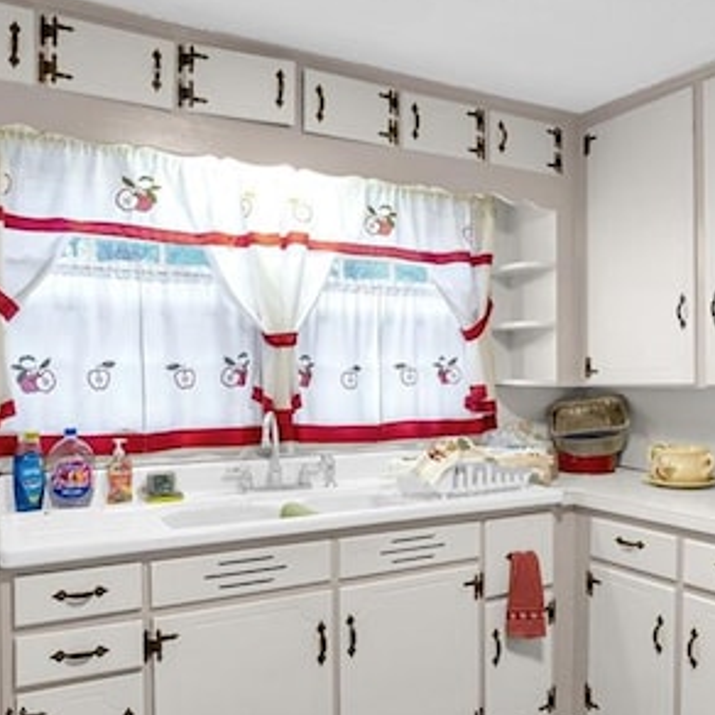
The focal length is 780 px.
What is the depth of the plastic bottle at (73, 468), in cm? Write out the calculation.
Endpoints: (70, 428), (71, 507)
Physical size: about 23.9 cm
Size in pixels = sqrt((71 - 70)^2 + (507 - 428)^2) = 79 px
Depth = focal length * physical size / size in pixels = 780 * 23.9 / 79 = 236.0 cm
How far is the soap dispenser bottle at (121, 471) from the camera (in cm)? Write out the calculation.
Endpoints: (119, 438), (119, 503)
Physical size: about 20.5 cm
Size in pixels = 503 - 438 = 65 px
Depth = focal length * physical size / size in pixels = 780 * 20.5 / 65 = 246.0 cm
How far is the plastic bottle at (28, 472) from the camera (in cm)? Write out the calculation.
Endpoints: (26, 432), (31, 512)
Physical size: about 23.1 cm
Size in pixels = sqrt((31 - 26)^2 + (512 - 432)^2) = 80 px
Depth = focal length * physical size / size in pixels = 780 * 23.1 / 80 = 225.2 cm
